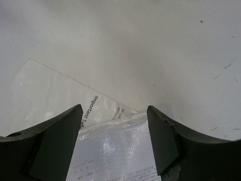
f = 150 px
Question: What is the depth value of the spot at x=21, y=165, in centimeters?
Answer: Maybe 6.2 centimeters.

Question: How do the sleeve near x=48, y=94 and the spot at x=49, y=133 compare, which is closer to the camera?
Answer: It's the spot at x=49, y=133.

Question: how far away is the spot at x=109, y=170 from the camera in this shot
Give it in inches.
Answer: 9.6 inches or so.

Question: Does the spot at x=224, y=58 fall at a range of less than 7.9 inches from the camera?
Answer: no

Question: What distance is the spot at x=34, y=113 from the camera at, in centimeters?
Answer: 27.6 centimeters or so.

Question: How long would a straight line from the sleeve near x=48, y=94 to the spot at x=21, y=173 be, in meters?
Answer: Straight line: 0.243 meters.

